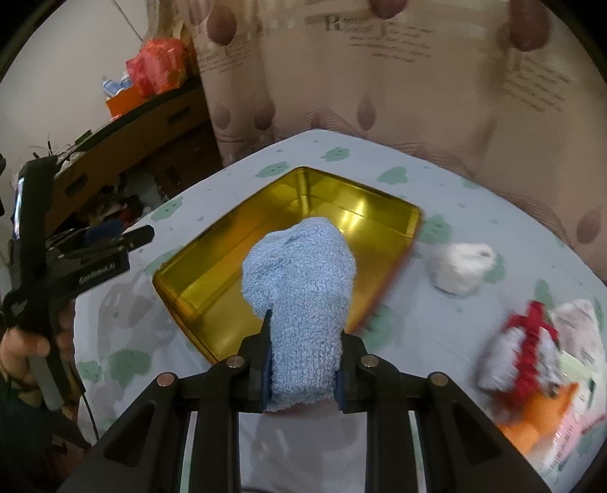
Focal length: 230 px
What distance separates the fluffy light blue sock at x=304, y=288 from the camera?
10.3 centimeters

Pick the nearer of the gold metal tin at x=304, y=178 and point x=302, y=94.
The gold metal tin at x=304, y=178

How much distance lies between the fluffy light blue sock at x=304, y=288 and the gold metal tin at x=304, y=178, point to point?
23.4 centimeters

